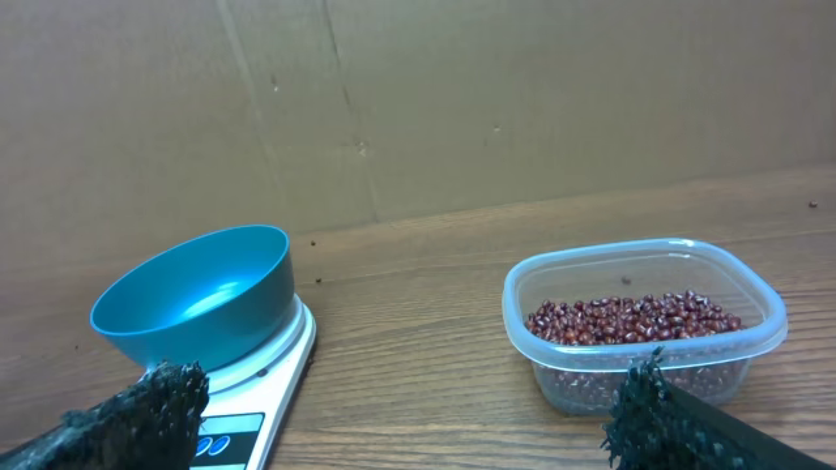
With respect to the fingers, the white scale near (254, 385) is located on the left.
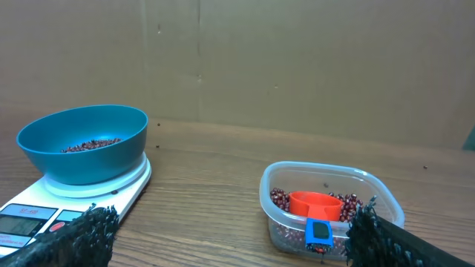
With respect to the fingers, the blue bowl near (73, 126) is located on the left.
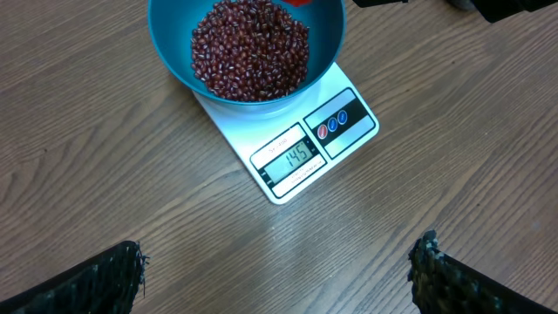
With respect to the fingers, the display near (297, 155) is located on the right.
